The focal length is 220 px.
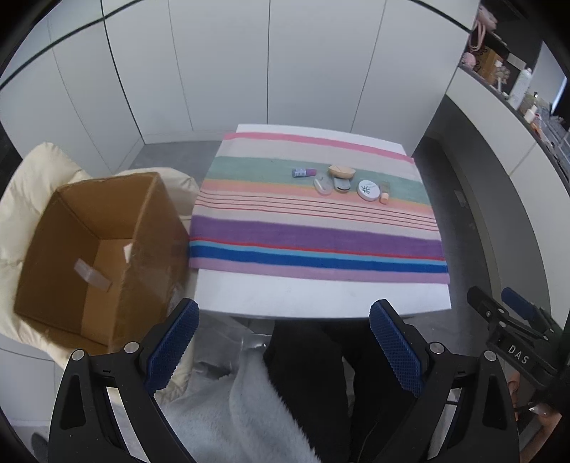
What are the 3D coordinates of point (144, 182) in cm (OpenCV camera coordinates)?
(-21.7, -9.2, 28.3)

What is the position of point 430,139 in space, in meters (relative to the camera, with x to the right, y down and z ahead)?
(1.276, -0.881, 1.439)

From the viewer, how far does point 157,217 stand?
10.82 inches

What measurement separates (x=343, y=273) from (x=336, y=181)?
0.215 meters

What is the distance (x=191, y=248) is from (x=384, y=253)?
1.285 feet

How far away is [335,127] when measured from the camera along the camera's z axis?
1058mm

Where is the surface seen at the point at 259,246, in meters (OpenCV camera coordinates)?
(-0.045, 0.011, 0.411)

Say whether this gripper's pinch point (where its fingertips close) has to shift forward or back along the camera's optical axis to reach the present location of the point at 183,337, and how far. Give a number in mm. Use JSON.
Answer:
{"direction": "back", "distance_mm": 40}

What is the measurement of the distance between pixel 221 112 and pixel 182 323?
1230mm

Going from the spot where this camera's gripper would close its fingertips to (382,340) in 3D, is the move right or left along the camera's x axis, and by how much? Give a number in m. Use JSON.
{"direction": "right", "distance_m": 0.050}

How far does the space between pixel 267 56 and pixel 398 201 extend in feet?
2.786

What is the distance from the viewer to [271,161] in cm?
51.8

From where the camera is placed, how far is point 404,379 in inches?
2.58

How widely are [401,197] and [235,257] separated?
16.77 inches

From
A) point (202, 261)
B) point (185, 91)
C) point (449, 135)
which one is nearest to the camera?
point (202, 261)

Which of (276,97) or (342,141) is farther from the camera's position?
(276,97)

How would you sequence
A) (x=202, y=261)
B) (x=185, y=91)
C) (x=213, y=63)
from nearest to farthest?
1. (x=202, y=261)
2. (x=213, y=63)
3. (x=185, y=91)

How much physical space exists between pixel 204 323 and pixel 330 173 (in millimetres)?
674

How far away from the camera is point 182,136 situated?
1.170 metres

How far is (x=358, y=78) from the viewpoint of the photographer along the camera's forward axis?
769 millimetres

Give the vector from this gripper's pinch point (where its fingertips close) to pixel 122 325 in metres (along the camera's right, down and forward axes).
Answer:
(-0.180, 0.059, 0.052)

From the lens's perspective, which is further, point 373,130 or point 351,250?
point 373,130

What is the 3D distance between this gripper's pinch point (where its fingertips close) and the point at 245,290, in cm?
25.7

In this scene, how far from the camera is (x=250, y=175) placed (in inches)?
19.36

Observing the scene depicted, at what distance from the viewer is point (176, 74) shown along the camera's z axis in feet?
2.565

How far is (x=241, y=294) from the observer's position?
1.214ft

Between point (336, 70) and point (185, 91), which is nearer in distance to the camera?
point (336, 70)
